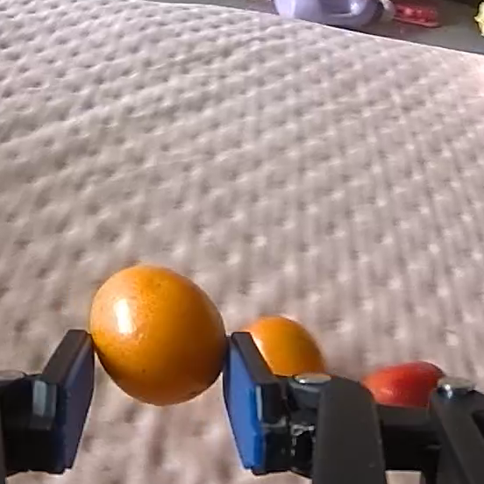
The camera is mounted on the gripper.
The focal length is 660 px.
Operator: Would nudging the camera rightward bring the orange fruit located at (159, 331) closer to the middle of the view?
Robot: no
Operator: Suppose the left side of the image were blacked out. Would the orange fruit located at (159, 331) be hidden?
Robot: yes
